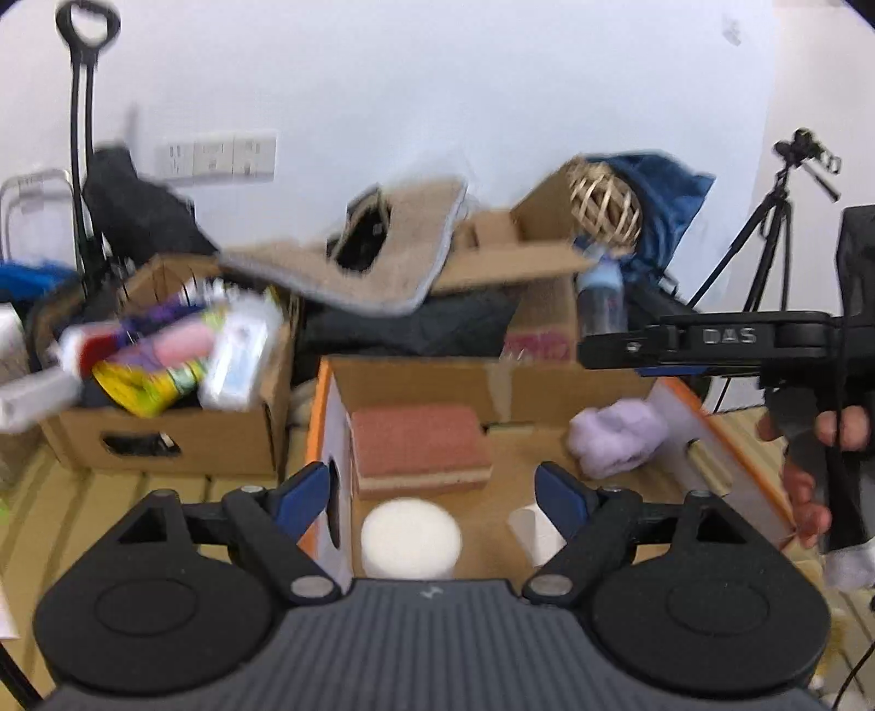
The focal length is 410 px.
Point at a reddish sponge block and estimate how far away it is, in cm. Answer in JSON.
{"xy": [418, 446], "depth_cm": 30.0}
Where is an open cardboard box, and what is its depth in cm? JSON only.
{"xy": [492, 377], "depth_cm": 34.2}
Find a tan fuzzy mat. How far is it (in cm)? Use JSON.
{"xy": [382, 256], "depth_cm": 48.2}
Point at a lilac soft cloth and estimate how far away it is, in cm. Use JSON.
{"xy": [614, 437], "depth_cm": 32.1}
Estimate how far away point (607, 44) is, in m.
0.659
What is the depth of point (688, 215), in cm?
70.7
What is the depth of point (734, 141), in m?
0.842
